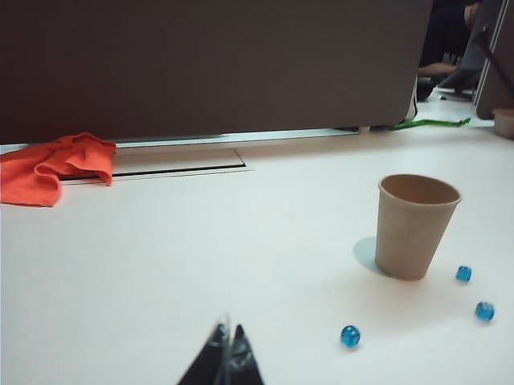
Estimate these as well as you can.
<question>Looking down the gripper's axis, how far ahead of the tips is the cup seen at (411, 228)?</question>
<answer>approximately 21.6 cm</answer>
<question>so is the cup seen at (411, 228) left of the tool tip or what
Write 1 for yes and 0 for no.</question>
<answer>0</answer>
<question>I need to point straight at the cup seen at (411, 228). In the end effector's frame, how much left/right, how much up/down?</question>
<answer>14.3 cm right, then 11.2 cm down</answer>
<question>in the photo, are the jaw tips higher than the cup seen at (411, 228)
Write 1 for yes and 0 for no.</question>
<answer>0</answer>
